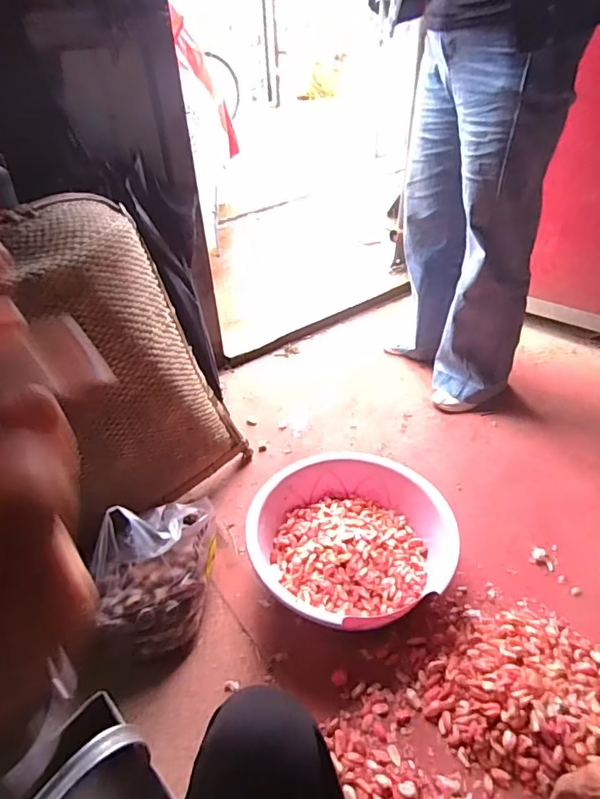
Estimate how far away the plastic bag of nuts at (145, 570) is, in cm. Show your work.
Opposite edges: (155, 507), (154, 659)
Real size ≈ 26.2 cm
Size in pixels = √((155 − 154)² + (659 − 507)²) = 152 px
Focal length ≈ 500 px
Distance from the camera = focal length × real size / size in pixels = 500 × 26.2 / 152 = 86.2 cm
